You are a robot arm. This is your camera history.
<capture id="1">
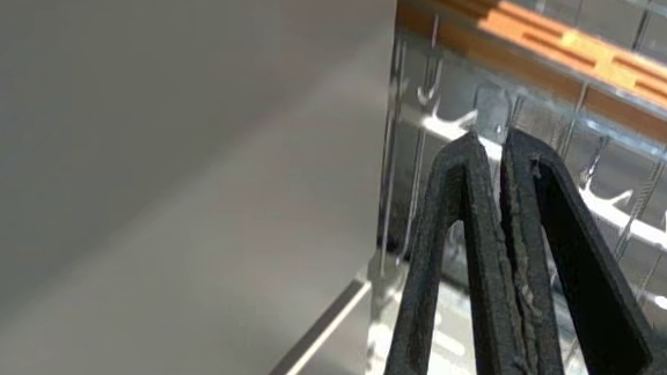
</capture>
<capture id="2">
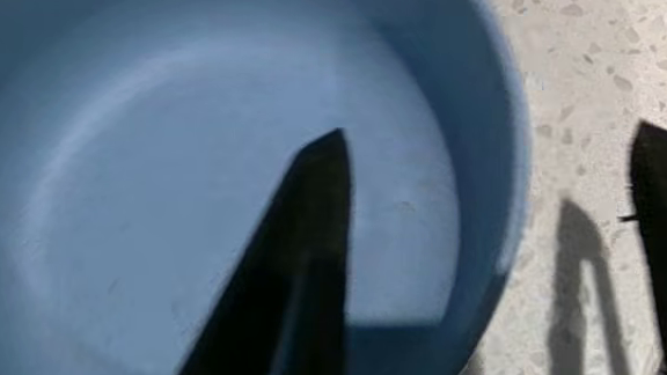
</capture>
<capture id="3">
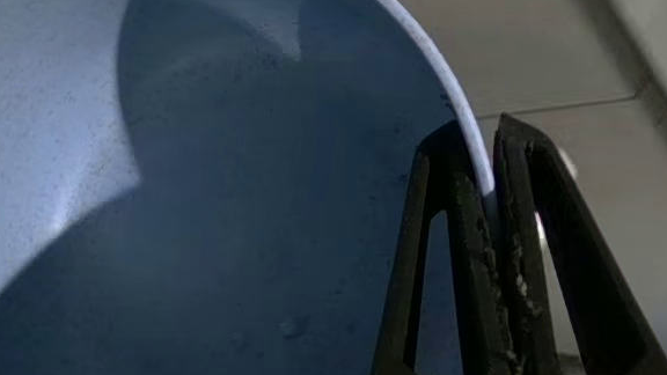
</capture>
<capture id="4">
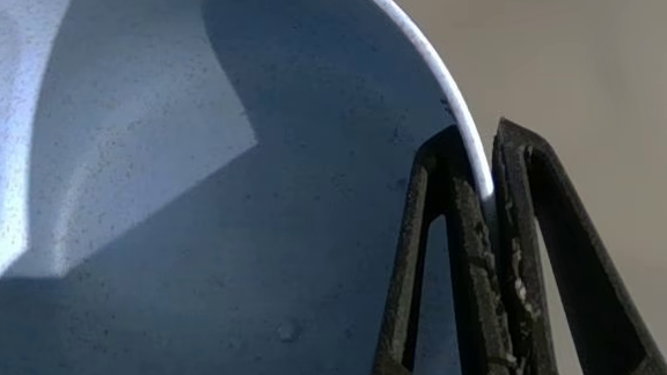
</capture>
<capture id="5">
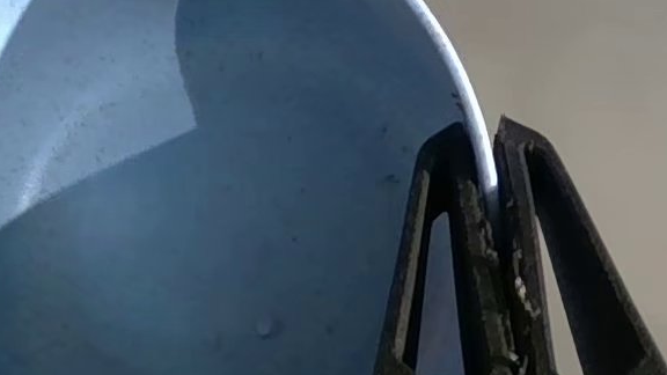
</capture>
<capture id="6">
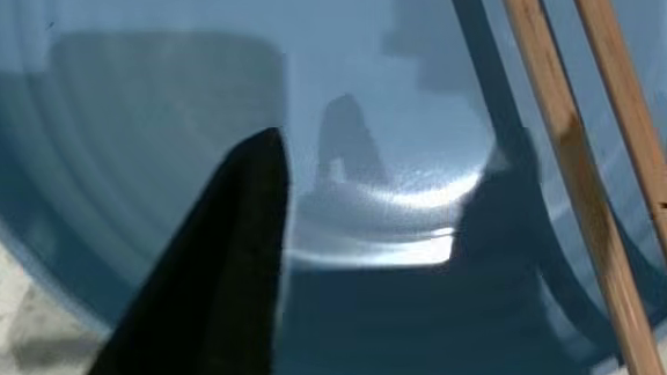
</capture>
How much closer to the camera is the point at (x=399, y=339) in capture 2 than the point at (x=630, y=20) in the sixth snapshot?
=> 0.027 metres
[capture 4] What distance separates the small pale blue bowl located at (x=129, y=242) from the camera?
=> about 0.185 metres
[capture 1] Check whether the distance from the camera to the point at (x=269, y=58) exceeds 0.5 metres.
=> no
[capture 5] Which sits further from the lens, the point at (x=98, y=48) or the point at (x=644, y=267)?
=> the point at (x=644, y=267)
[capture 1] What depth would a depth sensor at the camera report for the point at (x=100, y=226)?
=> about 0.289 metres
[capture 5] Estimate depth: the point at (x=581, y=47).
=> about 0.233 metres
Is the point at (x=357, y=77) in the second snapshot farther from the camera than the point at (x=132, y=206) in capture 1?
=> no
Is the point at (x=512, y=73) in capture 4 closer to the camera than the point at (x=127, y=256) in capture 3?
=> no
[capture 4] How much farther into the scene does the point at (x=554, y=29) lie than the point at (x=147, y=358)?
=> about 0.078 metres
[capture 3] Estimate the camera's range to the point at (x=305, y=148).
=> about 0.171 metres
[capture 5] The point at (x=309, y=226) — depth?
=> about 0.170 metres
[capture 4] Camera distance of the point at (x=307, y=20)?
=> about 0.162 metres
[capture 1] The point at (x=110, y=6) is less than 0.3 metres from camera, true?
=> yes
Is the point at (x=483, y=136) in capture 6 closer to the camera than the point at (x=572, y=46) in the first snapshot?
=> yes
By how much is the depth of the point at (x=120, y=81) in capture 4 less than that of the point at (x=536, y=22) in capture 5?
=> 0.060 metres
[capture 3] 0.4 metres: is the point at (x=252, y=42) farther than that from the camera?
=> no
